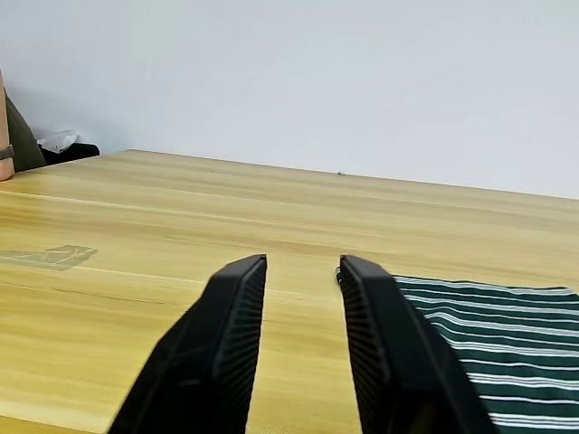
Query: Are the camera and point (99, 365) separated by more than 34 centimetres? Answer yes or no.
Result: No.
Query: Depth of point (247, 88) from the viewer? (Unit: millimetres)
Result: 735 millimetres.
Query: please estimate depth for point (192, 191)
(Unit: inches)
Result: 21.1 inches.
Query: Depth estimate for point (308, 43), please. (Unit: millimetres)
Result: 680 millimetres.
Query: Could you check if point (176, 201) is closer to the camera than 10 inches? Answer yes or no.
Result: No.
